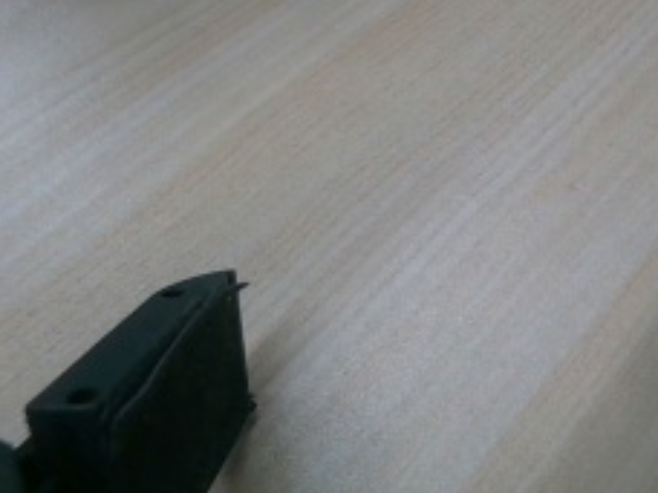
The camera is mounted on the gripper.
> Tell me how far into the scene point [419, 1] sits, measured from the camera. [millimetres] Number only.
150
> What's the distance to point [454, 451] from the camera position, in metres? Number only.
0.096
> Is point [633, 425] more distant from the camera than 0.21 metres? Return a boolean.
False
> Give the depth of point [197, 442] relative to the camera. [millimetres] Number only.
78
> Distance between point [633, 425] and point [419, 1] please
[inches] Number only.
4.2
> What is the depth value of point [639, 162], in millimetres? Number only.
118
